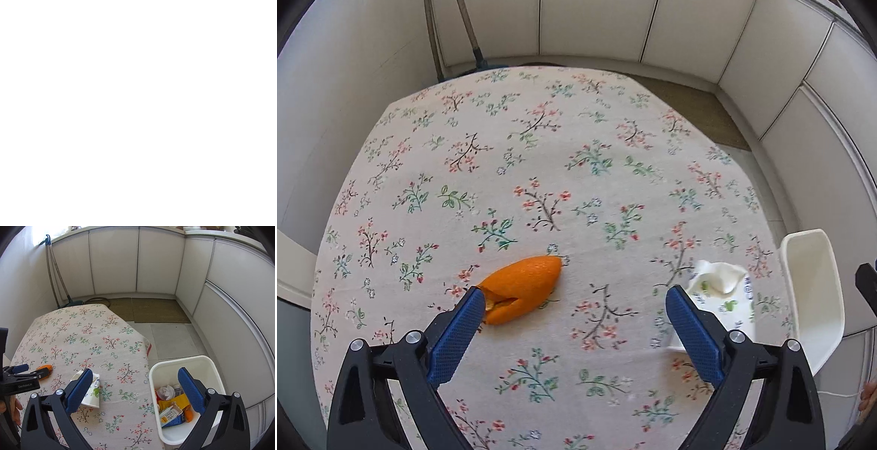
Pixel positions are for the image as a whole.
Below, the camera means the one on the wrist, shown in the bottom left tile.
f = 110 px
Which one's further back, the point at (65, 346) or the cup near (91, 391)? The point at (65, 346)
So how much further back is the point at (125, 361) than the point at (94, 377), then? 63 mm
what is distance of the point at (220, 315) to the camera 427 mm
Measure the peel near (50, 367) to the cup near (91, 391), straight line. 168 mm
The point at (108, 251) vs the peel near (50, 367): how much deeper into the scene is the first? 382 mm
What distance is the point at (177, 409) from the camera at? 307 mm
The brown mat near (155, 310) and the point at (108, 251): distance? 661 mm
